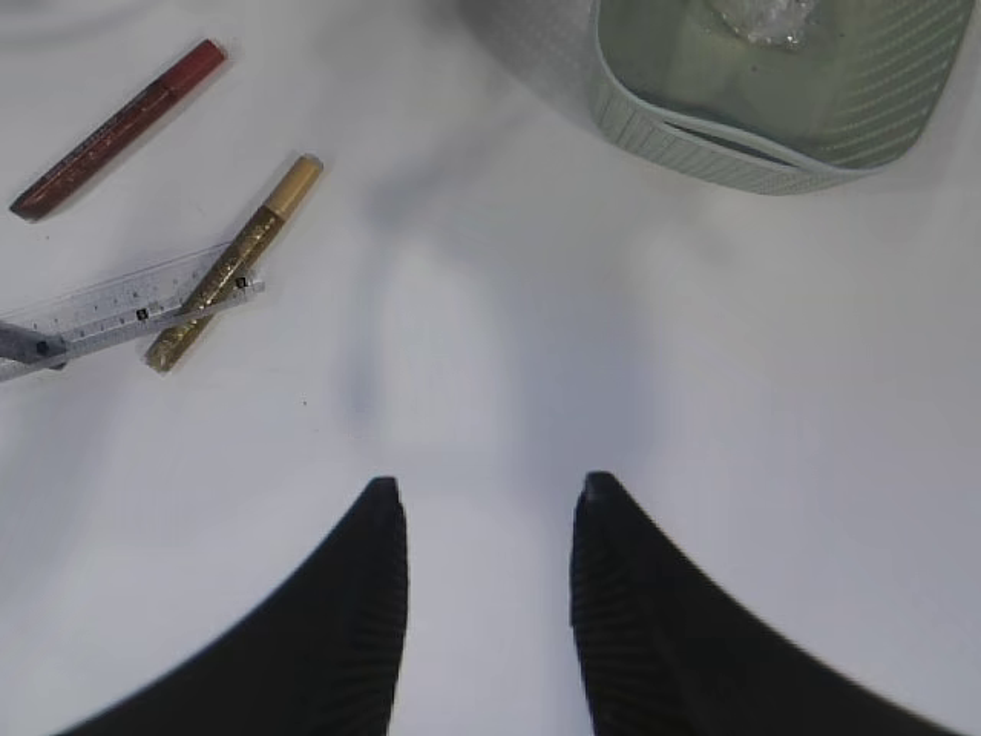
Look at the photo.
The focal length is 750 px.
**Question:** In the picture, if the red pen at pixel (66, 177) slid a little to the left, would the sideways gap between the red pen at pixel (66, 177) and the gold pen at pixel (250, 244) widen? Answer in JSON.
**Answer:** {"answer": "yes"}

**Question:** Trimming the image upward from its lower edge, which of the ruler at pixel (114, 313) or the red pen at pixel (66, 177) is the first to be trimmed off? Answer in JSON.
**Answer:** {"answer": "the ruler"}

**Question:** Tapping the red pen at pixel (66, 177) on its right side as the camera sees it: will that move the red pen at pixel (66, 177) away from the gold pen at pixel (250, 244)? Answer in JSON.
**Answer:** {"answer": "yes"}

